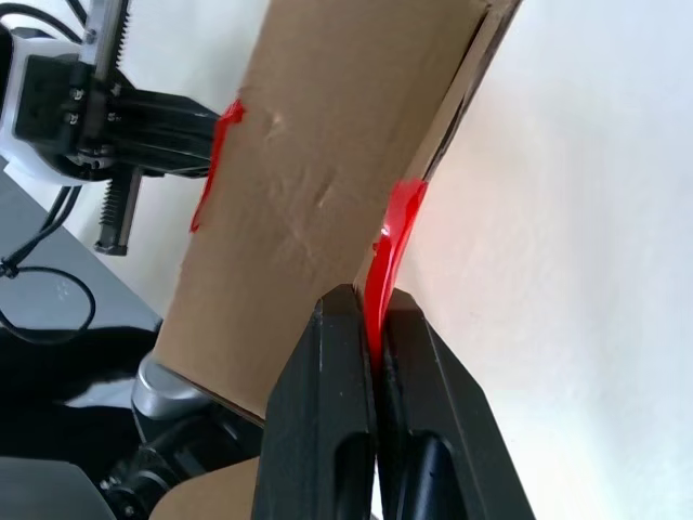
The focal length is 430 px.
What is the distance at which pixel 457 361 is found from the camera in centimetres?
6.8

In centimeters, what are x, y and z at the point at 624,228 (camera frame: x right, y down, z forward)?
(12.2, -1.2, 17.9)

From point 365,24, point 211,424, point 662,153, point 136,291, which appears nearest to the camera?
point 365,24

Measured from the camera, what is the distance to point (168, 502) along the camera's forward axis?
116 mm

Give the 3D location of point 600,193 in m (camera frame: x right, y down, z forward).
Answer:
(0.113, -0.028, 0.183)

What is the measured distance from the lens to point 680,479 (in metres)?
0.174

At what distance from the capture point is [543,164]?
0.192 metres

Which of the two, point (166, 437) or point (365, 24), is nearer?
point (365, 24)

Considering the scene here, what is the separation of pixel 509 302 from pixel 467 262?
0.089 feet

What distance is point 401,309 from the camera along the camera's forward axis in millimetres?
76

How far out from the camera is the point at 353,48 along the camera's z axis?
0.118 m

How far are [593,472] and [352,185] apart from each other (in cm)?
17.5

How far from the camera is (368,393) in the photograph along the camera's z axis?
0.062 metres

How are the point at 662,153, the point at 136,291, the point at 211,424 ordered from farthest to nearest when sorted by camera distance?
the point at 211,424
the point at 136,291
the point at 662,153

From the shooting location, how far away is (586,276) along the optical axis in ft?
0.612

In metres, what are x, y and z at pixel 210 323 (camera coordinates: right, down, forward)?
(-0.039, 0.020, 0.129)

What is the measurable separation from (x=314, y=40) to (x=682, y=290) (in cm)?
17.3

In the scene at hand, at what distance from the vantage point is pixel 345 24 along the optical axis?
0.117 m

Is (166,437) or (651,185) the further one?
(166,437)

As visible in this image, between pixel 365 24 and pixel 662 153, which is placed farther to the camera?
pixel 662 153

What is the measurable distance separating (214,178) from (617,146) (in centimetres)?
16.5

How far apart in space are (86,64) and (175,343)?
0.114 meters

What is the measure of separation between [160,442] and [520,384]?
351 mm
